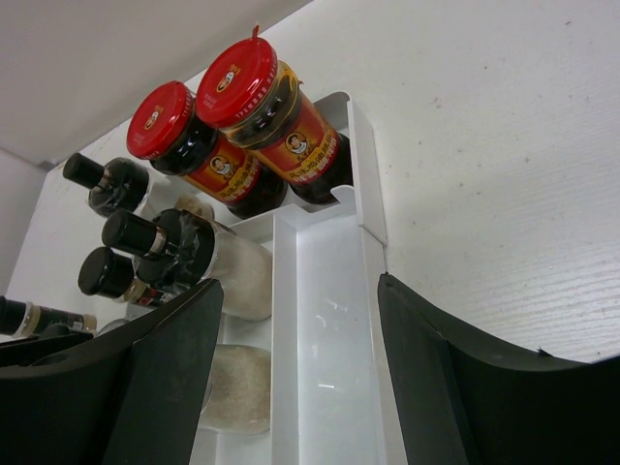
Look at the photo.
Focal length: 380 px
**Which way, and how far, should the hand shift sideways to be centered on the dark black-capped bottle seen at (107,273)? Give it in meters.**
left: 0.154

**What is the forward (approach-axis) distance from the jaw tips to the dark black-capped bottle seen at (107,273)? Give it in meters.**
0.088

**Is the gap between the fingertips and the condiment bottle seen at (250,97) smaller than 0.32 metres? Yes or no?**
Yes

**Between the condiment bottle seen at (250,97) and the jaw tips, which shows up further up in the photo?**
The condiment bottle seen at (250,97)

